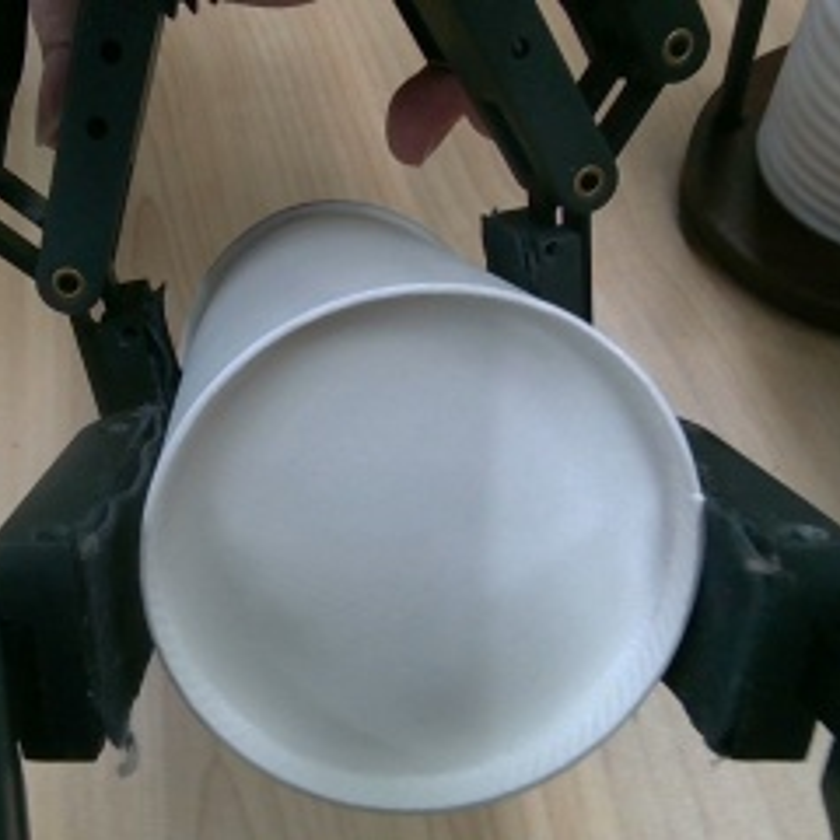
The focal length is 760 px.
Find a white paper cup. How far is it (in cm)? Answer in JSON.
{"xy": [421, 565], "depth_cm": 7.7}
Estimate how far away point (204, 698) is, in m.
0.076
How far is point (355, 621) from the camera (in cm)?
7.8
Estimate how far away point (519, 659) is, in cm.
7.9
